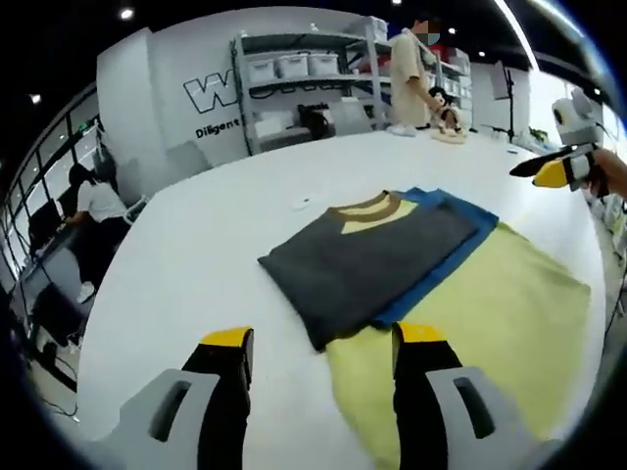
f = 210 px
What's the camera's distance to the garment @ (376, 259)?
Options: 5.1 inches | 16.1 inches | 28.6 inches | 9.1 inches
9.1 inches

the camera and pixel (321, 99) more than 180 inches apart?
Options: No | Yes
No

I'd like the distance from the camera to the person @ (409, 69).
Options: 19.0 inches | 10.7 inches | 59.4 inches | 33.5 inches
33.5 inches

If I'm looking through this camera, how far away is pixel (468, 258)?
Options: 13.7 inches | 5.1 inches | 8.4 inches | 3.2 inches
8.4 inches

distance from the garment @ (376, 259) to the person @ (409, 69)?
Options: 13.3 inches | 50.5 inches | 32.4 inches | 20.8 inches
50.5 inches

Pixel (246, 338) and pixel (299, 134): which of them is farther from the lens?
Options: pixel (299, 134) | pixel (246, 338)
pixel (299, 134)

